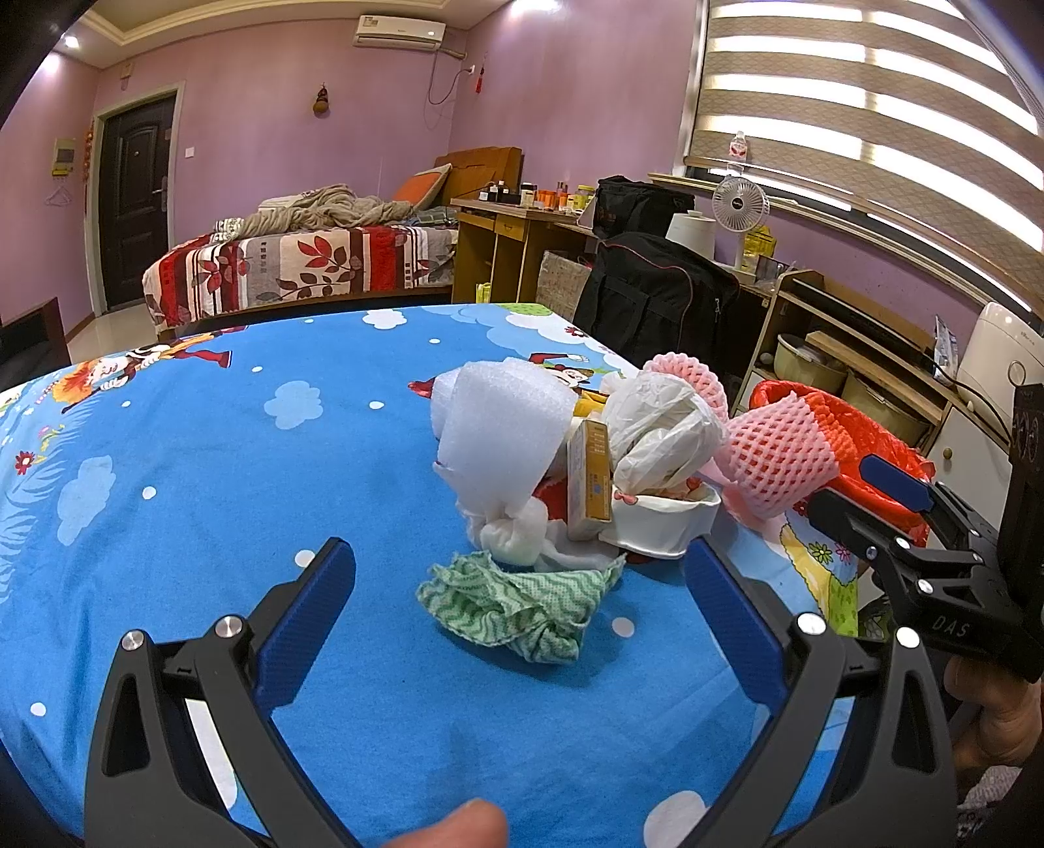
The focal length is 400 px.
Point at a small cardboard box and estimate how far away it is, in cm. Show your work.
Location: (588, 445)
Edge pixels: (568, 480), (611, 480)
Size in the image = 611 - 568 = 43 px
Physical size: about 2.5 cm
Depth = focal length * physical size / size in the image = 400 * 2.5 / 43 = 23.3 cm
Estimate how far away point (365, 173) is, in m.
2.826
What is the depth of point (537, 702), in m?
0.146
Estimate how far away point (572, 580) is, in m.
0.162
